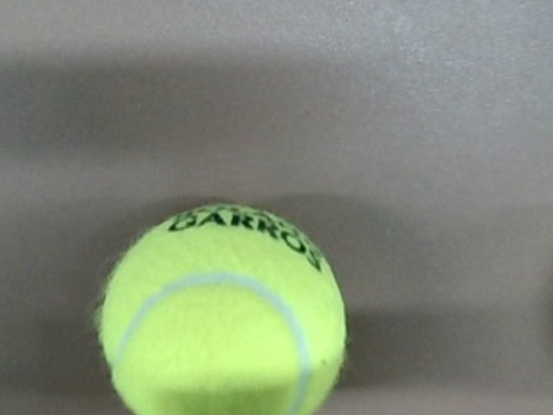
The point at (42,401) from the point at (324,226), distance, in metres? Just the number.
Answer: 0.112
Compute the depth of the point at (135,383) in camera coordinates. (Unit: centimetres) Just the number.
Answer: 17.8
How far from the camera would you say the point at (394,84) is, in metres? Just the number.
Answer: 0.216
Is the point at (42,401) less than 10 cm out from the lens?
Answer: no
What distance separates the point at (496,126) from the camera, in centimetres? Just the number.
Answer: 21.8
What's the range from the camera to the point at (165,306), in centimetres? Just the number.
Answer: 17.3
